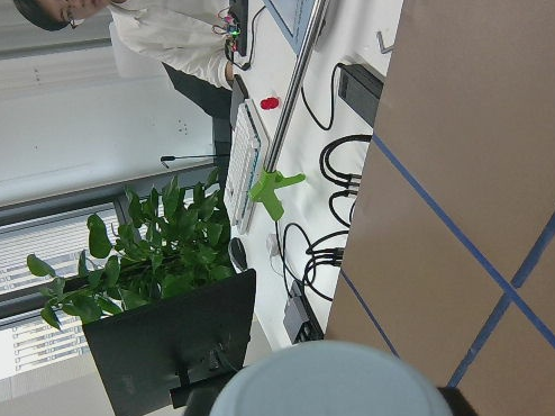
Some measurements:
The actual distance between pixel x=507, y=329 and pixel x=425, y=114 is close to 21.5 centimetres.
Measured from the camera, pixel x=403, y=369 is 13.2 centimetres away.
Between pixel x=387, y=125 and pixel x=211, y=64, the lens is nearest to pixel x=387, y=125.
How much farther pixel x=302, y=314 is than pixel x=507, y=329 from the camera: 67.0 centimetres.
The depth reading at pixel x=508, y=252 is 44.5 centimetres.
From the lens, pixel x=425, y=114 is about 50.7 centimetres away.
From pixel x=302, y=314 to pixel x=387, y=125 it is 65.4 centimetres.
